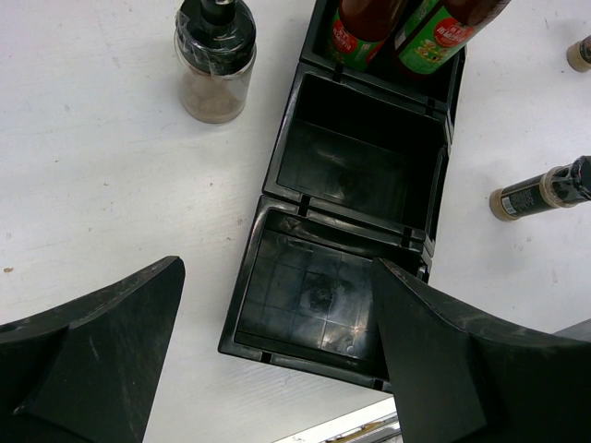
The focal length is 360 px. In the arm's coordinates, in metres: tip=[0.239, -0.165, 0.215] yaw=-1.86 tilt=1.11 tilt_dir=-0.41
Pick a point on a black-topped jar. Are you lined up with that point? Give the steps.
Black-topped jar: at (215, 68)
Going straight down, the gripper lands at: (243, 282)
Offset right in the image ~ -0.028 m
Offset up in the image ~ 0.157 m
Image right, in the arm's axes = (cos(yaw), sin(yaw)) = (cos(-1.86), sin(-1.86)) = (-0.285, -0.958)
Image up, in the arm's axes = (-sin(yaw), cos(yaw)) = (0.958, -0.285)
Move = offset right * image right + offset up * image up = -0.028 * (-0.285, -0.958) + 0.157 * (0.958, -0.285) = (0.158, -0.018) m
Goal = tip + move = (0.239, -0.165) + (0.158, -0.018) = (0.397, -0.183) m
Length of the move = sqrt(0.158**2 + (-0.018)**2) = 0.159 m
Lined up (within 0.02 m)? 0.159 >= 0.02, so no
